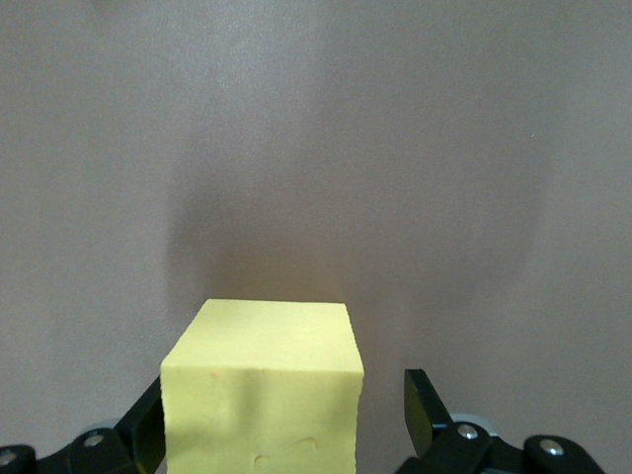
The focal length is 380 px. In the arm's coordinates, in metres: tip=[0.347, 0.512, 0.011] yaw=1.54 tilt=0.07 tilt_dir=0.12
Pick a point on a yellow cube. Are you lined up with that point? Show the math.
Yellow cube: at (262, 395)
Where the gripper would land: (293, 377)
Error right in the image ≈ -0.006 m
Error up in the image ≈ 0.024 m, after correcting for the viewing angle (in raw pixels, the point is below the landing spot)
Image right, in the arm's axes = (cos(yaw), sin(yaw)) = (cos(1.54), sin(1.54)) = (0.031, 1.000)
Image up, in the arm's axes = (-sin(yaw), cos(yaw)) = (-1.000, 0.031)
Move = error right × image right + error up × image up = -0.006 × (0.031, 1.000) + 0.024 × (-1.000, 0.031) = (-0.024, -0.005) m
Goal = tip + move = (0.347, 0.512) + (-0.024, -0.005) = (0.323, 0.507) m
Length of the move = √((-0.024)² + (-0.005)²) = 0.025 m
Lined up (within 0.02 m)? 0.025 ≥ 0.02, so no
